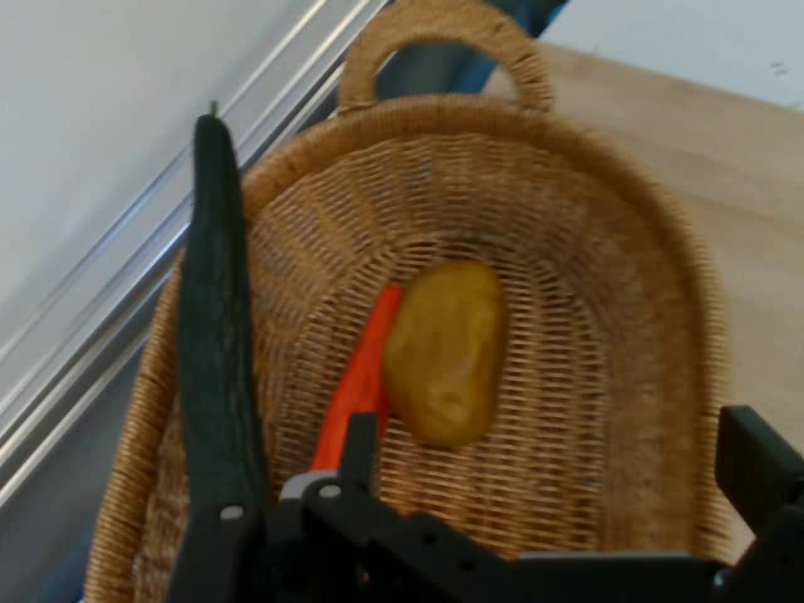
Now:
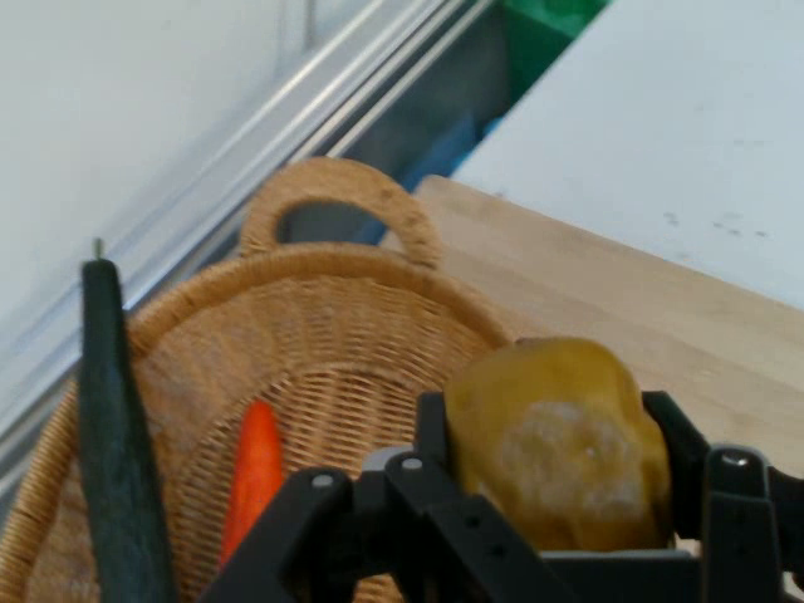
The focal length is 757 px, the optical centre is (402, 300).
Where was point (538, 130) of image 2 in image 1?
out of view
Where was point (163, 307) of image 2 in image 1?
[267, 172]
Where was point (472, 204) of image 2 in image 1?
[567, 64]
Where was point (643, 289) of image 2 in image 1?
[760, 136]
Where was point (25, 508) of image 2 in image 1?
[148, 373]
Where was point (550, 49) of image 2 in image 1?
out of view
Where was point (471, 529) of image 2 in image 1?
on the gripper
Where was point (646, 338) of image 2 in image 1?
[767, 185]
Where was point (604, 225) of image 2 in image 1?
[710, 77]
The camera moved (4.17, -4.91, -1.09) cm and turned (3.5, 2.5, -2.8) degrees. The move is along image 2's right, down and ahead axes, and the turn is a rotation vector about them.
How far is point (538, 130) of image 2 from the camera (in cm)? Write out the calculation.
Same point in image 1: out of view, so can't triangulate
Depth by eye ≈ 53.4 cm
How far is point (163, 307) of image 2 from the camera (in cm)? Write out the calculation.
Same point in image 1: (267, 172)
Lens distortion: small
Corrected for the turn = (267, 172) rotated by (-3.5, -2.5, 2.8) degrees = (239, 211)
Shift in y = 211 − 307 = -96 px
Pixels from centre = 211 − 300 = -89 px
Depth = (focal length × move down − pixels from centre × move ahead) / shift = (757 × (-4.91) − (-89) × (-1.09)) / (-96) = (-3716.87 − 97.01) / (-96) = -3813.88 / (-96) = 39.7 cm
